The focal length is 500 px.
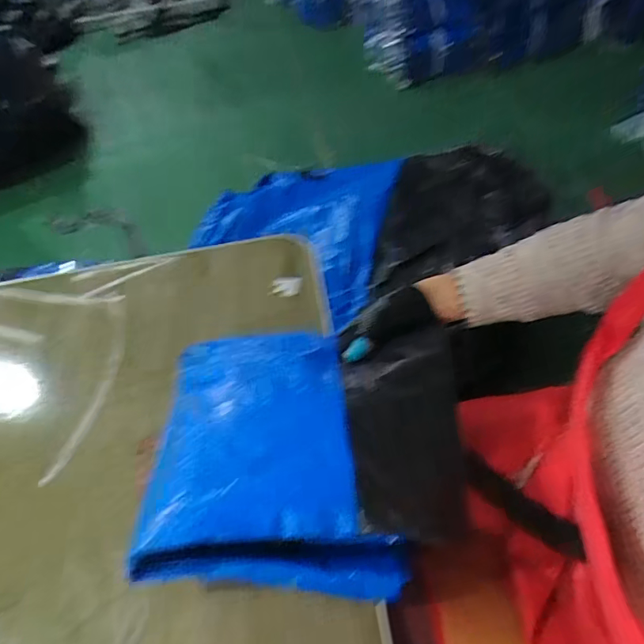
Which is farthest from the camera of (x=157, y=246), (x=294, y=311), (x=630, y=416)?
(x=157, y=246)

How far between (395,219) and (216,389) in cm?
95.9

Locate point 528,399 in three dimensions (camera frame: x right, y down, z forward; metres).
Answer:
(0.241, 0.091, 0.582)

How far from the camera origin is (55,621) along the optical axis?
442 millimetres

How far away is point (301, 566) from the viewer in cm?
40.6

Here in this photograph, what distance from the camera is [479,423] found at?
22.60 inches

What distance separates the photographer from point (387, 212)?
4.508 feet

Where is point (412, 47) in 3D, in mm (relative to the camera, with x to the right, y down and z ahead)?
(379, -1146, 2079)

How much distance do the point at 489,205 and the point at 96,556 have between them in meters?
1.098

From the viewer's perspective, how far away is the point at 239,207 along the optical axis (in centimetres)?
148.0

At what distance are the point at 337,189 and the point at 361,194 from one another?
7.9cm

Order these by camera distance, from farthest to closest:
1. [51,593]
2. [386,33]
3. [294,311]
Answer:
[386,33] → [294,311] → [51,593]

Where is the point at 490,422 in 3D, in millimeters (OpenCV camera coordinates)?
(194, 115, 574)

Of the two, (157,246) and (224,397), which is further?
(157,246)

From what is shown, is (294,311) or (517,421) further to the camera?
(294,311)

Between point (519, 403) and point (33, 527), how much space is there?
1.762 ft

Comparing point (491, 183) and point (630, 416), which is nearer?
point (630, 416)

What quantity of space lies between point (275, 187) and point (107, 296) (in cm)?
91.4

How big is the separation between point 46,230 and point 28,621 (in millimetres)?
1544

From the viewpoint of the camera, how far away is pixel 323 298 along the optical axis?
674mm

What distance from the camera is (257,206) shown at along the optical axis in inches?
58.43

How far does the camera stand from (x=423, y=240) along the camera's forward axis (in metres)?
1.243

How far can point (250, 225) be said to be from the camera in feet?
4.851
